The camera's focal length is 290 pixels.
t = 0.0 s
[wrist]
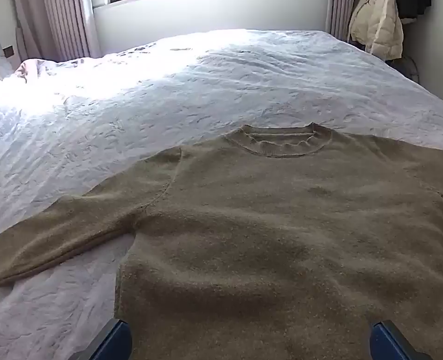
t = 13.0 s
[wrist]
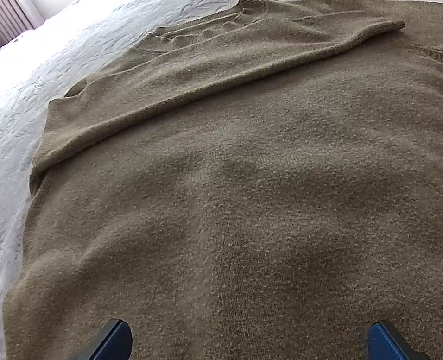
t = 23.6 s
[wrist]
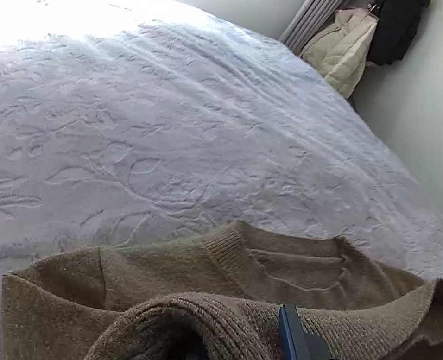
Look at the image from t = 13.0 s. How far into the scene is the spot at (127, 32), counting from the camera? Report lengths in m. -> ~0.431 metres
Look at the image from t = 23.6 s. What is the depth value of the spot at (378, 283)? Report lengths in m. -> ~0.259 metres
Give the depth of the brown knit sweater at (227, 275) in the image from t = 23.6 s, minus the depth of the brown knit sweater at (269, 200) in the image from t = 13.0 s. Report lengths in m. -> 0.046 metres
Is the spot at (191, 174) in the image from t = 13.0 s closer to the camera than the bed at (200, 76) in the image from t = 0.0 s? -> Yes
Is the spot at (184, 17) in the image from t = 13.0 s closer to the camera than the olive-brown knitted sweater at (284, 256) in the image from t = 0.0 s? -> No
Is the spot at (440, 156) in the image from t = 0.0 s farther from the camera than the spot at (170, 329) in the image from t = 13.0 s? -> Yes
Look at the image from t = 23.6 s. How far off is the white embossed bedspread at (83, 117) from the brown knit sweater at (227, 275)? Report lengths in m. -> ~0.223 metres
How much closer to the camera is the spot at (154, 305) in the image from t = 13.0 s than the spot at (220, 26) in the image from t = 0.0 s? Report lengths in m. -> 1.689 metres
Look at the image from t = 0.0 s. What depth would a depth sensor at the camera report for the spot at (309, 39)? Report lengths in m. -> ~1.214 metres
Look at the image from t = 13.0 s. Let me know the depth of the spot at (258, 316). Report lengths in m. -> ~0.111 metres
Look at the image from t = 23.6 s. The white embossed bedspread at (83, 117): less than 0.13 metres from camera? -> No
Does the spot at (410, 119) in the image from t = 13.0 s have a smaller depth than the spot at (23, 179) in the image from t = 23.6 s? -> Yes
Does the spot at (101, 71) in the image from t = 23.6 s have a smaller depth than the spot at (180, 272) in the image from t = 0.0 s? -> No
